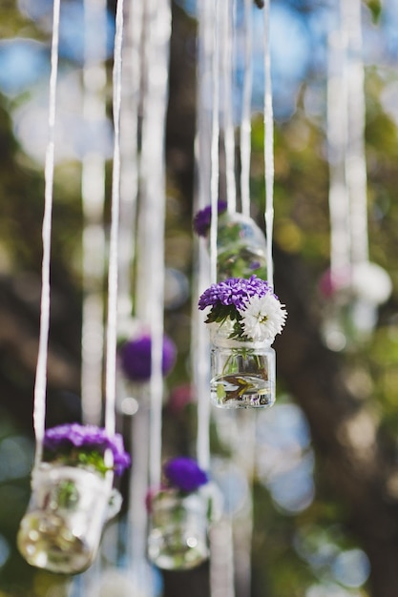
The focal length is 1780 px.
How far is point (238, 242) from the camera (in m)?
1.639
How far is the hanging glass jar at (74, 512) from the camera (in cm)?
161.2
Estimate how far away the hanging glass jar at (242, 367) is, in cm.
147.0
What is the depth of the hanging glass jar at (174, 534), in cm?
187.8
